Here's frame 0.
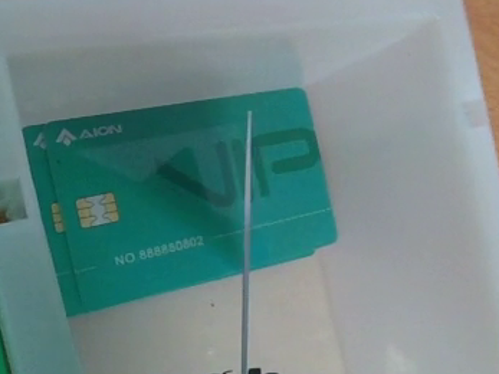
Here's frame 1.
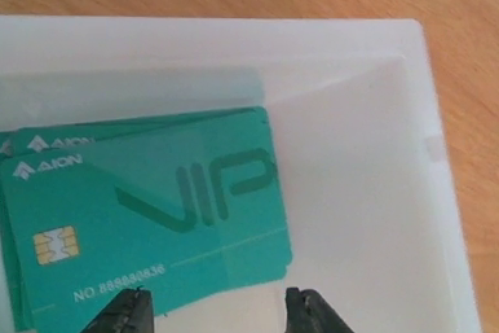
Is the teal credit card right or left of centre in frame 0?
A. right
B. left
B
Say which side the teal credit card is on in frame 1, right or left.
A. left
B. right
A
